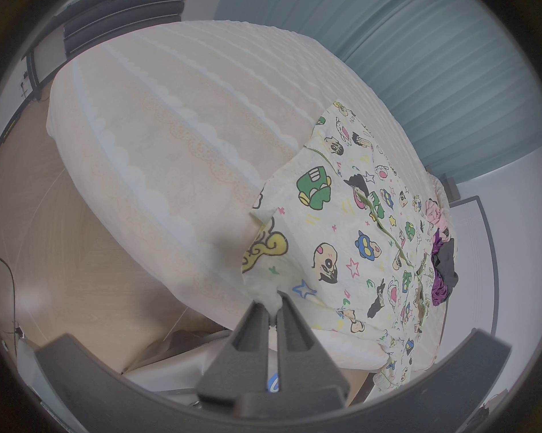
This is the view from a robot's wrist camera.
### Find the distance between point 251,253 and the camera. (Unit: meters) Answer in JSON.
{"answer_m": 0.115}

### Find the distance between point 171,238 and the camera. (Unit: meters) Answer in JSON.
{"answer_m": 0.099}

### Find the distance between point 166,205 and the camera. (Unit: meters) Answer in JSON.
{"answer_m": 0.100}

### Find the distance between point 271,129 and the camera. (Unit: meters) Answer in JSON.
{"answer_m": 0.165}

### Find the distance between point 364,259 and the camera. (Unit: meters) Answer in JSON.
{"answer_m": 0.167}

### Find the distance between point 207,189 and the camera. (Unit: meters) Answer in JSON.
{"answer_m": 0.115}

